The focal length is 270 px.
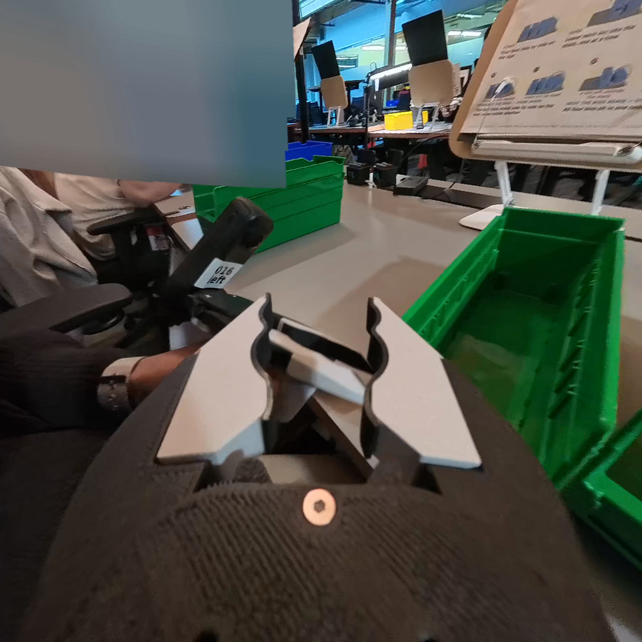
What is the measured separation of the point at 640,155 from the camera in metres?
0.324

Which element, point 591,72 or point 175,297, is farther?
point 591,72

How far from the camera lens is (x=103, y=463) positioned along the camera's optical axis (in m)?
0.060

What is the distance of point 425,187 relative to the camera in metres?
0.789

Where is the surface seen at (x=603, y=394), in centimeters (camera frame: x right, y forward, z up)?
(13.3, 12.7, -3.5)

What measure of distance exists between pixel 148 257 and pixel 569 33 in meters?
1.200

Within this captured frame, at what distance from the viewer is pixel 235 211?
20.5 cm

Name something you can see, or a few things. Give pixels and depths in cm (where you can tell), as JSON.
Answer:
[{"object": "yellow bin", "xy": [398, 120], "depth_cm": 215.7}, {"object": "office chair", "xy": [114, 236], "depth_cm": 88.8}, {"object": "desk", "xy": [364, 250], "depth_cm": 49.6}, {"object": "white stand", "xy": [486, 217]}, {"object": "cardboard instruction board", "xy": [555, 69], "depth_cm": 38.0}, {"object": "blue bin", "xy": [307, 149]}]

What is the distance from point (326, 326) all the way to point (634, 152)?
0.424 meters

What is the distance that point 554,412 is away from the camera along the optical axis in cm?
17.5

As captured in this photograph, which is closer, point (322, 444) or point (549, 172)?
point (322, 444)

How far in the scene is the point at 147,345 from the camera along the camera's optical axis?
1458mm

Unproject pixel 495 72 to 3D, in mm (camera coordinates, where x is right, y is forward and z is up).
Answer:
(283, 437, 404)

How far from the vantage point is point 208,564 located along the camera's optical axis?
4.3cm

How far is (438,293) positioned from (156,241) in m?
1.118

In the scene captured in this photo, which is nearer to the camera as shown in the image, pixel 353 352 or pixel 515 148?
pixel 353 352

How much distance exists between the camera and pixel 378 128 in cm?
230.2

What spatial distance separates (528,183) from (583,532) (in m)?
3.853
